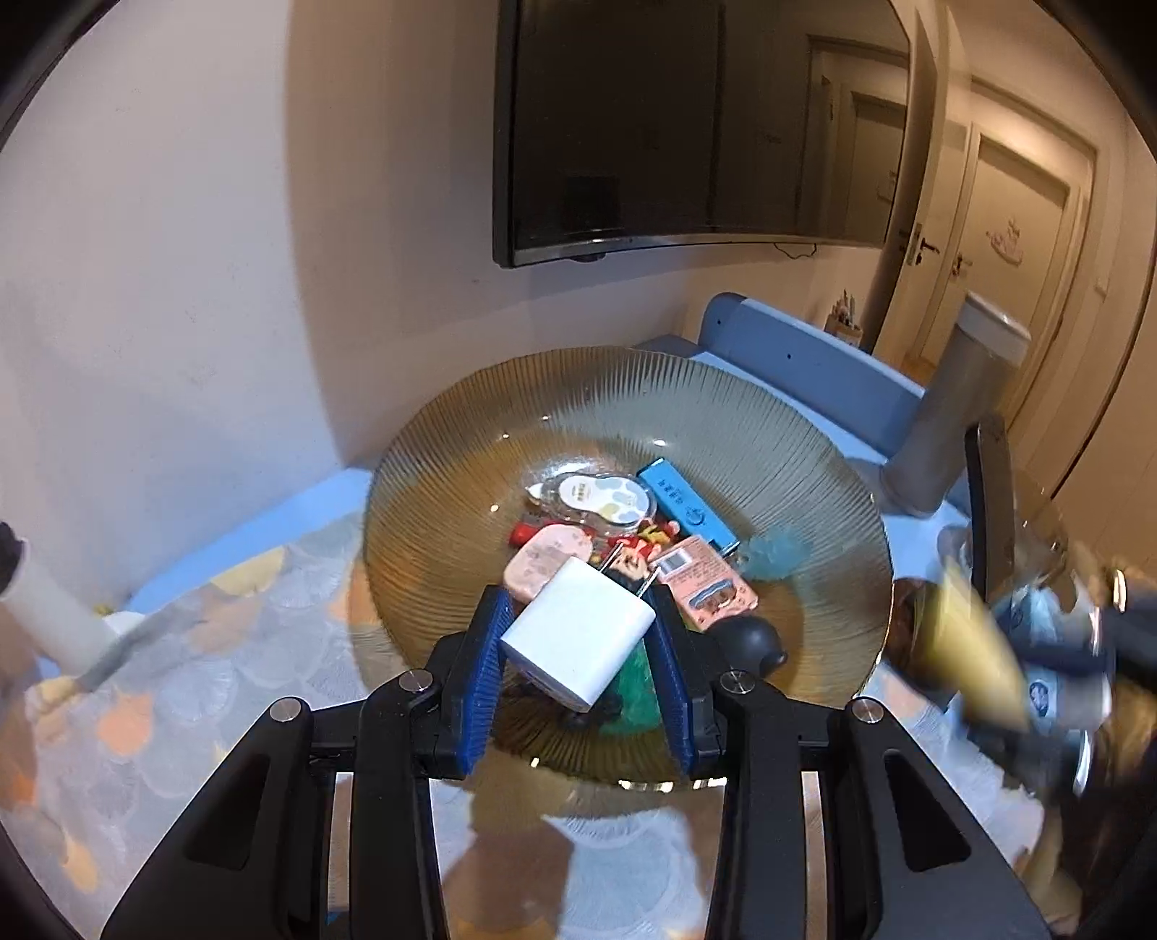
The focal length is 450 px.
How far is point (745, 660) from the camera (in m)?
0.17
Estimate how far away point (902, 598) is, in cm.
24.3
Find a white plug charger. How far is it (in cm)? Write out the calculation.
Location: (579, 633)
Opposite edges: (531, 600), (621, 667)
Span in the image = sqrt((621 - 531)^2 + (667 - 600)^2) = 112 px
True span: about 2.5 cm
Depth = focal length * true span / span in the image = 450 * 2.5 / 112 = 10.0 cm
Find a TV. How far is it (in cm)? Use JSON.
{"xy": [688, 124], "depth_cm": 21.6}
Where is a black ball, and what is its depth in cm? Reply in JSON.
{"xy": [749, 641], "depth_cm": 17.9}
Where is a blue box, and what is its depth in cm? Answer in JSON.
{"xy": [688, 503], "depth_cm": 27.7}
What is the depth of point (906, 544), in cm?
29.1
